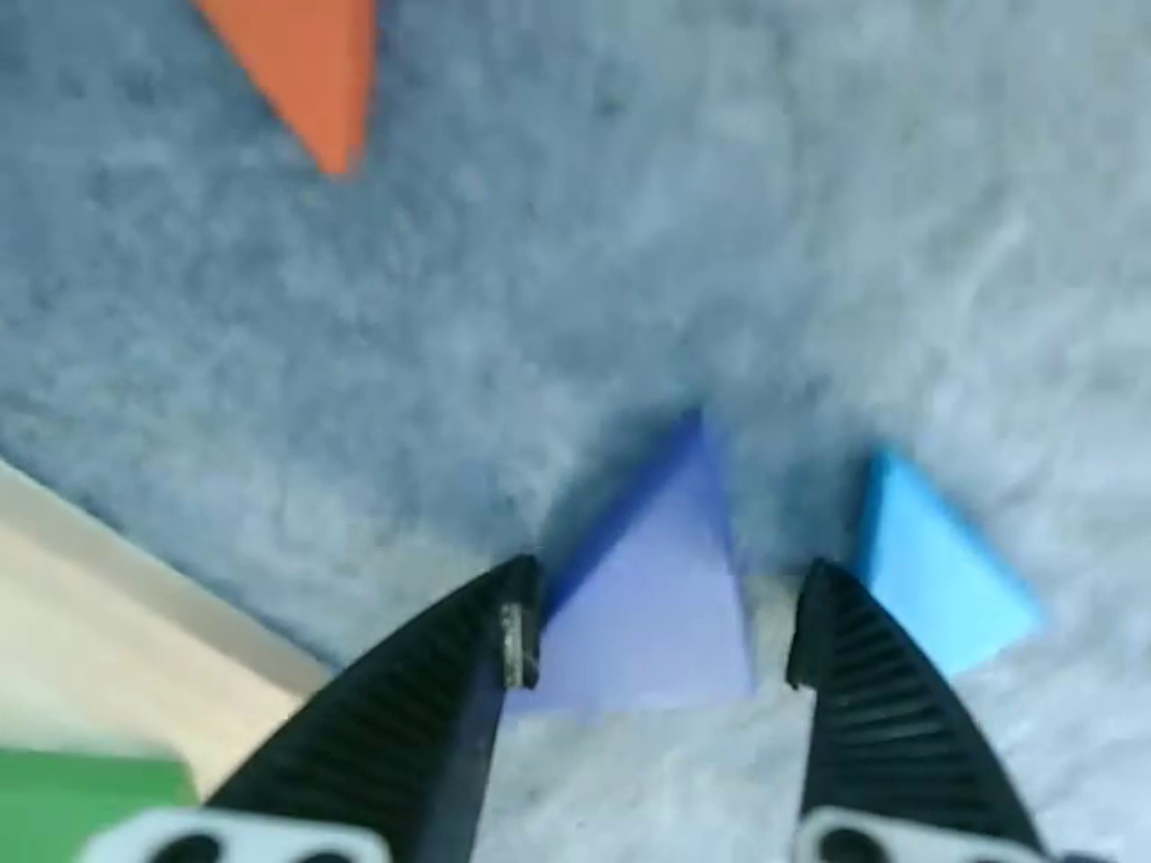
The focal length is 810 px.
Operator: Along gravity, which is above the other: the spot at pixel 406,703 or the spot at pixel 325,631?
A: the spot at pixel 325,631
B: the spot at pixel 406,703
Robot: B
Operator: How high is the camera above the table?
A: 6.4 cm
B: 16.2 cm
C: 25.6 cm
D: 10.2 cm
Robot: D
